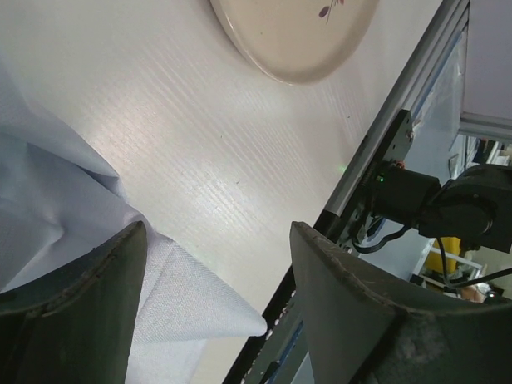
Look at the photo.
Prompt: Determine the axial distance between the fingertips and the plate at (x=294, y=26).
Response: 15.2 cm.

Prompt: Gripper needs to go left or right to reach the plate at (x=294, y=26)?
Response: Right.

